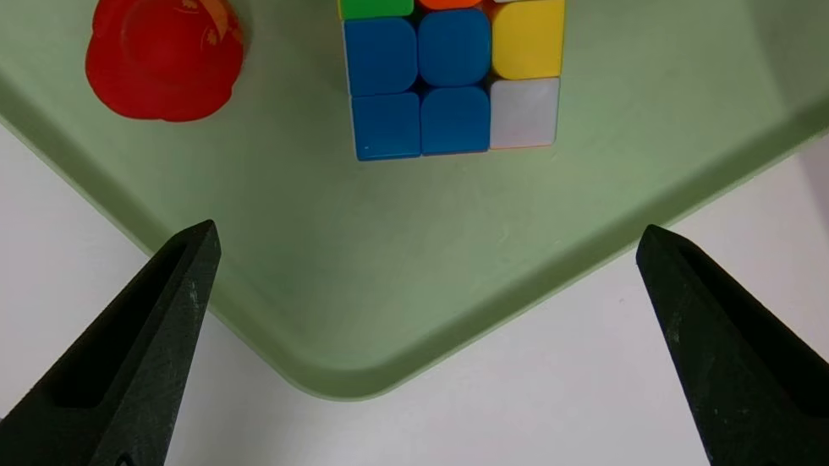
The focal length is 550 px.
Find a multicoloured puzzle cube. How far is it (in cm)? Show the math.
Position in the image: (455, 21)
Edges: (347, 60), (562, 60)
Apparent size = 562 - 347 = 215 px
Physical size ~ 5.5 cm
Depth = focal length * physical size / apparent size = 550 * 5.5 / 215 = 14.1 cm
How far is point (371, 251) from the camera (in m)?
0.228
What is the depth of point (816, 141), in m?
0.211
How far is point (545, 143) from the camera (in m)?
0.149
